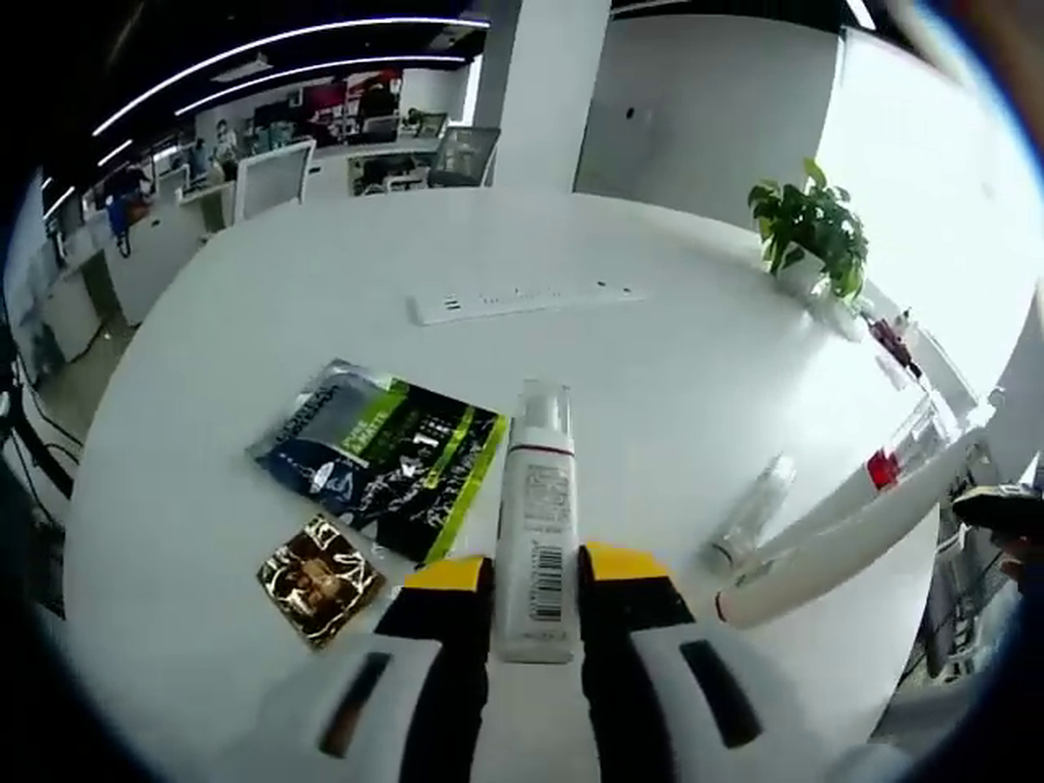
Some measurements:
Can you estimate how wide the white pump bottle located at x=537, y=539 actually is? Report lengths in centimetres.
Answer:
about 2.6 centimetres
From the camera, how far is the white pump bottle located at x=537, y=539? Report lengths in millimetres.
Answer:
about 106 millimetres
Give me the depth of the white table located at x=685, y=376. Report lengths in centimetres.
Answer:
about 31.7 centimetres
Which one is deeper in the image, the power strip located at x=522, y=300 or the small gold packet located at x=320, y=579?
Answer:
the power strip
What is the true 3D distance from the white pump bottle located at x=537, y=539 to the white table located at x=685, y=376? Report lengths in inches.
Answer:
about 10.6 inches
